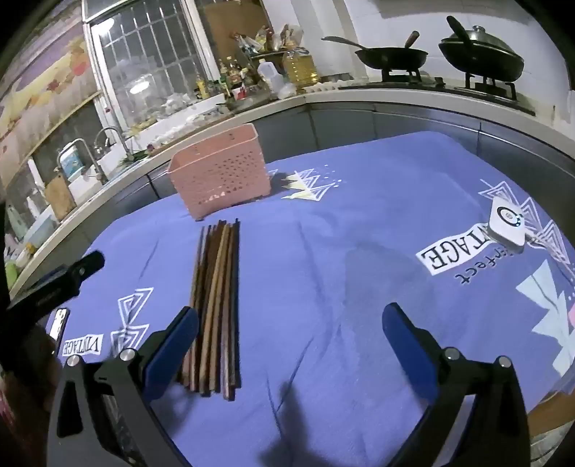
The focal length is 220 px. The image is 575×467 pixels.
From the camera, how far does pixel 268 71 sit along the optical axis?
3.329 ft

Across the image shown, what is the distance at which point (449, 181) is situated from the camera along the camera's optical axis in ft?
0.994

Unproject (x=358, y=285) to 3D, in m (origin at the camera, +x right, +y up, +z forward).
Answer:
(0.076, -0.055, 0.226)

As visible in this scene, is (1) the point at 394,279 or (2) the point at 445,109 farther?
(2) the point at 445,109

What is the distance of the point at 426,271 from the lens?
0.208 meters

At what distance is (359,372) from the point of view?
157mm

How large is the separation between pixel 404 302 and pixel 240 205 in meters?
0.324

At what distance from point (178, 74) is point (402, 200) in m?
1.633

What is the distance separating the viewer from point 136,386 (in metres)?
0.047

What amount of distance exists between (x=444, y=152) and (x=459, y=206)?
8.03 inches

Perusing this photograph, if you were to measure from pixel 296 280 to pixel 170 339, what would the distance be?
0.191 meters

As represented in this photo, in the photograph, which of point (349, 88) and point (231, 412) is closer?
point (231, 412)

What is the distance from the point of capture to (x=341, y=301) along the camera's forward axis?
0.219m

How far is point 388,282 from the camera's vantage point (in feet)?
0.711

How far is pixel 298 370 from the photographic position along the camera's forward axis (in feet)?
0.577

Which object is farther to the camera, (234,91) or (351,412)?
(234,91)

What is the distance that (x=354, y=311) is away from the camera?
0.206 m

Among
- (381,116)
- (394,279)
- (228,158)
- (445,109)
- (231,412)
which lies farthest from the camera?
(381,116)

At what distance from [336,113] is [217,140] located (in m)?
0.612

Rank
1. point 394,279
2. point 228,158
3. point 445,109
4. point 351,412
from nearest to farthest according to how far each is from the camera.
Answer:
1. point 351,412
2. point 394,279
3. point 228,158
4. point 445,109

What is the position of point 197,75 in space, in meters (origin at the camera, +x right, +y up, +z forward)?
(-0.627, 1.121, 1.177)

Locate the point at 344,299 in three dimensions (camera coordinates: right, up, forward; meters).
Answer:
(0.059, -0.068, 0.220)

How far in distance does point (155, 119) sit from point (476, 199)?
156.6 centimetres
